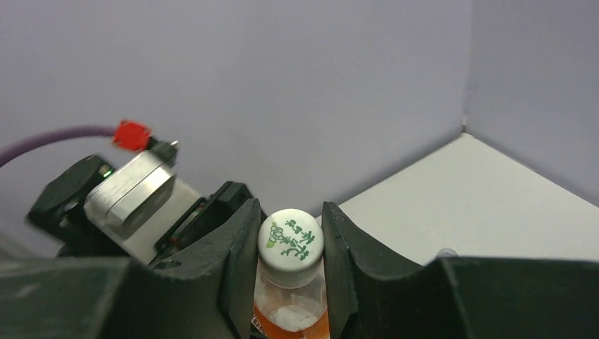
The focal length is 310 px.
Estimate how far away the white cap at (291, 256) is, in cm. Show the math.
True span ≈ 3.4 cm
Opposite edges: (291, 209), (291, 287)
Span in pixels = 287 − 209 = 78 px
Depth = focal length × true span / span in pixels = 310 × 3.4 / 78 = 13.5 cm
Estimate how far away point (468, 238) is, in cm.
65.4
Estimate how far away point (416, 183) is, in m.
0.800
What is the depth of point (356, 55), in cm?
61.1
